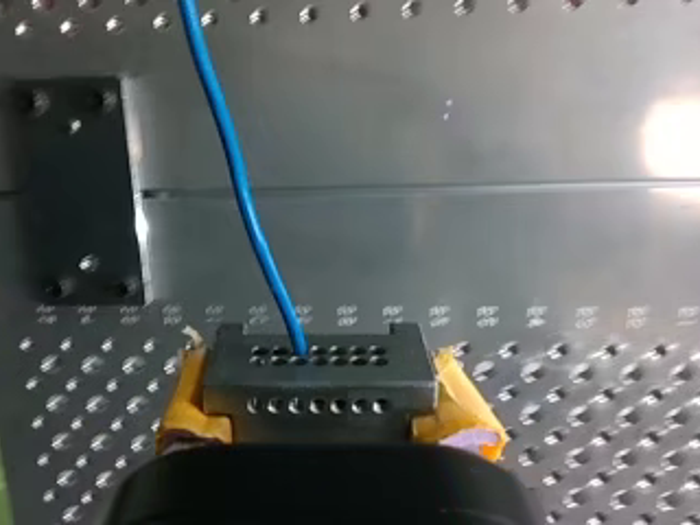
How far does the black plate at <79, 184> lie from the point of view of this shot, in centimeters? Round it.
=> 29cm
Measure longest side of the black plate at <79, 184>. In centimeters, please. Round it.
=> 10cm
